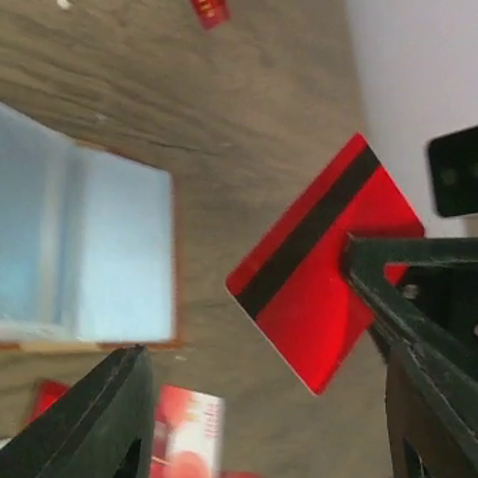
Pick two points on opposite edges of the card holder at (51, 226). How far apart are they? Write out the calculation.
Real size ≈ 10.0 cm
Edge pixels: (9, 108), (9, 347)
Size in pixels = 347 - 108 = 239 px
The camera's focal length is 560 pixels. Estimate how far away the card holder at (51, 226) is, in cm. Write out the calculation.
Distance = focal length × real size / size in pixels = 560 × 10.0 / 239 = 23.4 cm
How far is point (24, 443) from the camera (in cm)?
6.2
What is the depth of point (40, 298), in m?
0.235
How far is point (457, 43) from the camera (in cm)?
73.2
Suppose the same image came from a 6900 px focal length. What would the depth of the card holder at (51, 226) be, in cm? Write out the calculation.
Distance = focal length × real size / size in pixels = 6900 × 10.0 / 239 = 288.7 cm
